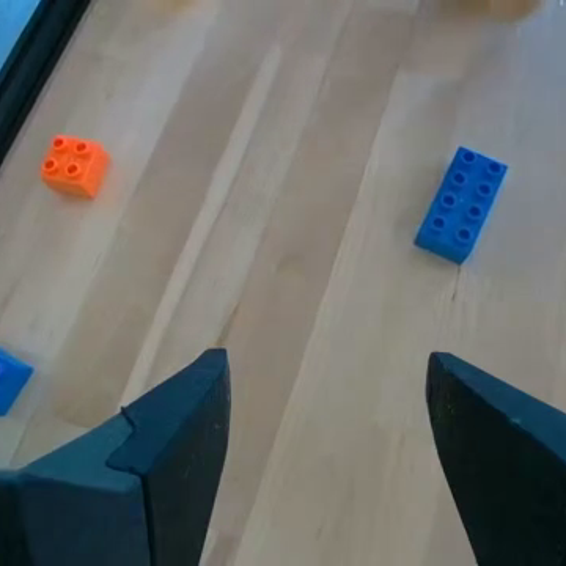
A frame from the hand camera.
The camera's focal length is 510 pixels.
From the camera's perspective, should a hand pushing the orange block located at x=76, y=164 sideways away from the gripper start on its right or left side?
Right
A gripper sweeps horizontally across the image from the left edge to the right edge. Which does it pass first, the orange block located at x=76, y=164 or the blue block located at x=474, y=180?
The orange block
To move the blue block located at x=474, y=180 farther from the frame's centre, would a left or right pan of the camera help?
Left
